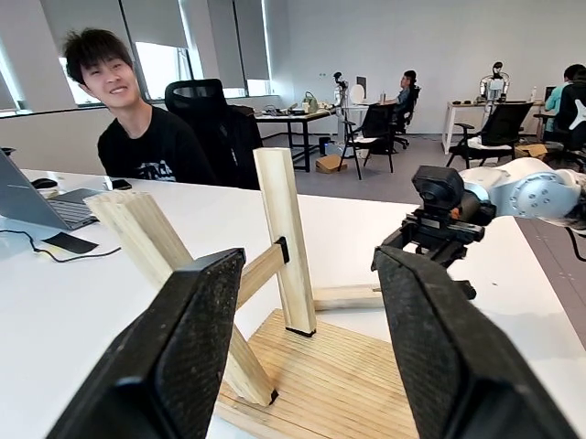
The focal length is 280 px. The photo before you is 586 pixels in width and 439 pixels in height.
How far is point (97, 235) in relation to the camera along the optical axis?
613 millimetres

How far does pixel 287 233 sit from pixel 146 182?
90.0 centimetres

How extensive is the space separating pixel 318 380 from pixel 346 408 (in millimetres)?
37

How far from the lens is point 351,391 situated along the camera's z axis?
0.27m

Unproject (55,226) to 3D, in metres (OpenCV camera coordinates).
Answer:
(-0.562, -0.023, 0.635)

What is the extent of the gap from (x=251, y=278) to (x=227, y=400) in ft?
0.39

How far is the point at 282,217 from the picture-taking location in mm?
261

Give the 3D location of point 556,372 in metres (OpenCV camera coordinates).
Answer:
(0.266, 0.142, 0.284)

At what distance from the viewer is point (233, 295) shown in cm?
9.0

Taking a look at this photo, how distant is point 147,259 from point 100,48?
0.97 meters

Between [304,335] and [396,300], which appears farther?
[304,335]

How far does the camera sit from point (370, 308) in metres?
0.38

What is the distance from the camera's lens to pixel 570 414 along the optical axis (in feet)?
0.80

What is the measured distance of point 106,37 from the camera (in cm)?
80.4

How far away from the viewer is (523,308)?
14.45 inches

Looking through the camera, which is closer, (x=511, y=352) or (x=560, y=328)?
(x=511, y=352)

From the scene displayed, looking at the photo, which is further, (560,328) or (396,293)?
(560,328)

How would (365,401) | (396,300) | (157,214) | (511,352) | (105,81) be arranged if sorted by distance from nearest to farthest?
(511,352), (396,300), (157,214), (365,401), (105,81)

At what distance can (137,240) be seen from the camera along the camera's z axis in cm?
16.0

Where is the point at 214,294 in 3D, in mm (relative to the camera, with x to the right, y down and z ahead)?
(-23, 16, 76)

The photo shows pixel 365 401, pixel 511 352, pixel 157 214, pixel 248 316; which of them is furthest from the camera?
pixel 248 316

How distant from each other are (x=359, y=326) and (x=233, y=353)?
0.18 meters

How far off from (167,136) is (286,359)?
0.91 m
